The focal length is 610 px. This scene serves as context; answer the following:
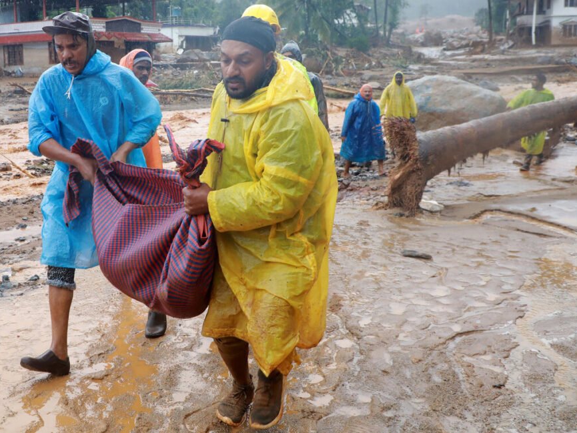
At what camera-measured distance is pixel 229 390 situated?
2.94 meters

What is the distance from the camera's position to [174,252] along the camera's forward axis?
228cm

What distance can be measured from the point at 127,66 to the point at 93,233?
2530 mm

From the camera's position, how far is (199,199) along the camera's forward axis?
2.22 meters

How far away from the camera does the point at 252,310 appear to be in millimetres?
2302

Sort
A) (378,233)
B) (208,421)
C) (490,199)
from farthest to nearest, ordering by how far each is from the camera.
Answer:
(490,199), (378,233), (208,421)

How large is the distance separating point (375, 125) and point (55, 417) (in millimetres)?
7985

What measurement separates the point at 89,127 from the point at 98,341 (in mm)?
1245

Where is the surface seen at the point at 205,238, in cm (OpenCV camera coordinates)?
(-31, 8, 223)

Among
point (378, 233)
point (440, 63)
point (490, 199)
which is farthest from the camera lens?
point (440, 63)

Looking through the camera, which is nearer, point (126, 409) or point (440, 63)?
point (126, 409)

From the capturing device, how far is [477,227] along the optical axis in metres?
6.06

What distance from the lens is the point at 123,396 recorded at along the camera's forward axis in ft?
9.43

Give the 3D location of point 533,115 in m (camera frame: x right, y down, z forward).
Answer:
(3.59, -1.47, 8.90)

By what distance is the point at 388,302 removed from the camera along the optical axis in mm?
4029

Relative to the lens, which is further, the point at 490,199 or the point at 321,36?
the point at 321,36

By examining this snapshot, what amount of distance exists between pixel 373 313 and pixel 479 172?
6905 millimetres

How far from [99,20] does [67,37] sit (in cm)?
2659

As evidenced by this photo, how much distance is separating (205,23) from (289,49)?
3817cm

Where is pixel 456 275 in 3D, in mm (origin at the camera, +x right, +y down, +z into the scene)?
(1260, 445, 4562)

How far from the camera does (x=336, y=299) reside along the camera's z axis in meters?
4.08

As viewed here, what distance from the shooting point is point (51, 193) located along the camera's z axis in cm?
303

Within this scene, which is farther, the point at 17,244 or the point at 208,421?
the point at 17,244
